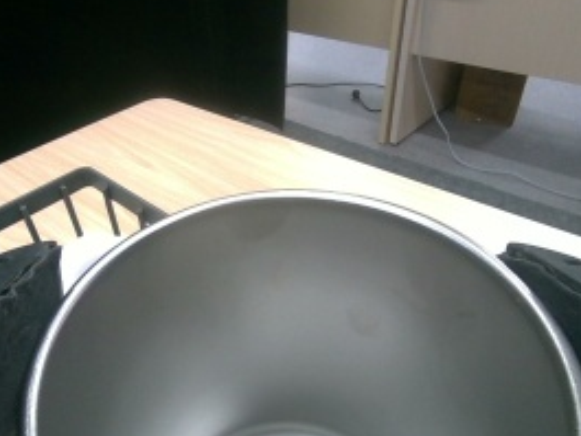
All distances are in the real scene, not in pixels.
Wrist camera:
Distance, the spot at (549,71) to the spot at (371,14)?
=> Around 56 centimeters
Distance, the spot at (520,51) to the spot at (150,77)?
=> Around 104 centimeters
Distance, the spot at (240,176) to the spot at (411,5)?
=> Around 131 centimeters
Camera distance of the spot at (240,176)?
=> Around 41 centimeters
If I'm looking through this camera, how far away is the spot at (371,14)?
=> Around 163 centimeters
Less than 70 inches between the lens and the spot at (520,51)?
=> Yep
